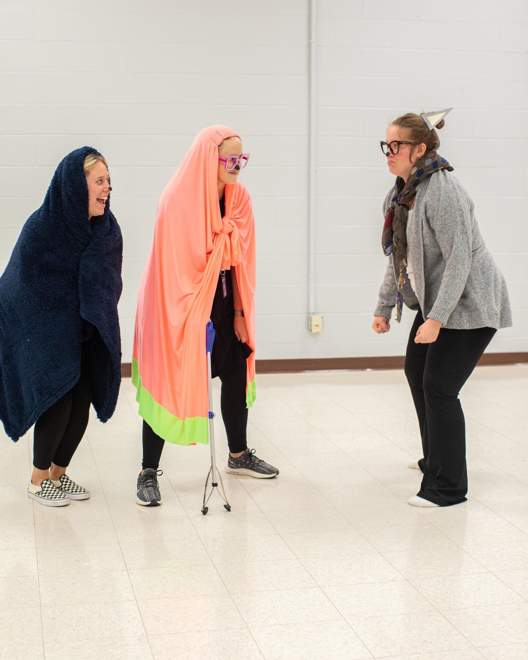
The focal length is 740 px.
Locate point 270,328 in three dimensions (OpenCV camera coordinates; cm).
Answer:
(4, -1, 501)

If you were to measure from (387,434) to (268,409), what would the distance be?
0.75 metres

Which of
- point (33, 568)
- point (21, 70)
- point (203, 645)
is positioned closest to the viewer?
point (203, 645)

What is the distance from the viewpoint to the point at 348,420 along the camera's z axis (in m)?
3.85

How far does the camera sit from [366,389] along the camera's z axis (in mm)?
4541

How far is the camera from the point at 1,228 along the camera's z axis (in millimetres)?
4632

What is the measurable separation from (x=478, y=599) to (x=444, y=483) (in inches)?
27.8

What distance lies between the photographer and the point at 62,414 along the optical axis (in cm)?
258

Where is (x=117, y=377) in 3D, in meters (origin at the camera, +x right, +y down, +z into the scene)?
(-0.52, 0.17, 2.62)

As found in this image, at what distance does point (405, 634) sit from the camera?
1811 millimetres

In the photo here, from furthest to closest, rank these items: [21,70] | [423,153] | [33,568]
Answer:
[21,70] → [423,153] → [33,568]

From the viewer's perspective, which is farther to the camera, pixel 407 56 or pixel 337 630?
pixel 407 56

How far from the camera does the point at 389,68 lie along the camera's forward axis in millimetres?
4887

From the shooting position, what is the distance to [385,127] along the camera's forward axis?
4872 millimetres

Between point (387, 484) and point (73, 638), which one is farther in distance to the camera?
point (387, 484)

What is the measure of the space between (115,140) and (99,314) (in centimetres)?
250

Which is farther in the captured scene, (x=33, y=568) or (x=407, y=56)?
(x=407, y=56)

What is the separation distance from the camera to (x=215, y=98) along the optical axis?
472 centimetres

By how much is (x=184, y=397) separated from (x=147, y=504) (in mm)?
428

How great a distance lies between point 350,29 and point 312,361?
7.22ft

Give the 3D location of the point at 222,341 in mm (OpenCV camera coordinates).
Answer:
(-156, 42, 2777)

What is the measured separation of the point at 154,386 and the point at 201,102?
267cm

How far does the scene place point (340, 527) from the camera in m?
2.48
